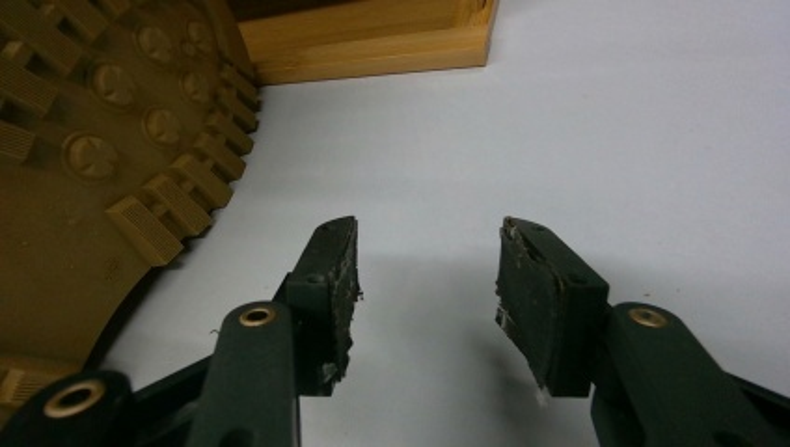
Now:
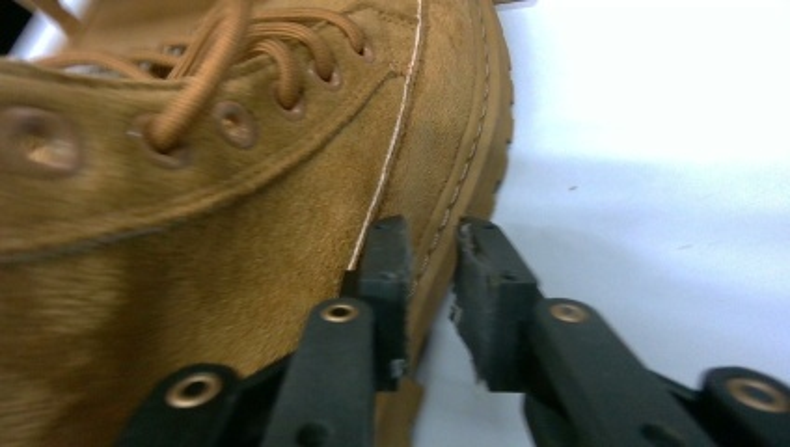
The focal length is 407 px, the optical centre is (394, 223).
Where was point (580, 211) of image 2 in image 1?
hidden
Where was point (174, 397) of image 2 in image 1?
on the gripper
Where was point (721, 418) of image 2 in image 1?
on the gripper
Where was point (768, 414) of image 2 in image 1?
on the gripper
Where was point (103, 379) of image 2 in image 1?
out of view
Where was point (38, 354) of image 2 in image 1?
out of view
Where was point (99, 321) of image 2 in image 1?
out of view
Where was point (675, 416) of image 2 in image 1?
on the gripper
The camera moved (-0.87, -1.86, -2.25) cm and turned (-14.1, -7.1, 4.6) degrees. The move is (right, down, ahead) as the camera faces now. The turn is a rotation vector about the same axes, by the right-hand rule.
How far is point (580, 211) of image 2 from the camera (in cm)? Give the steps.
Same point in image 1: hidden, so can't triangulate
Estimated depth ≈ 14.7 cm
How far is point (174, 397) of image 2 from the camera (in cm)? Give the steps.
Same point in image 1: it moves with the camera, so can't triangulate
Estimated depth ≈ 5.6 cm
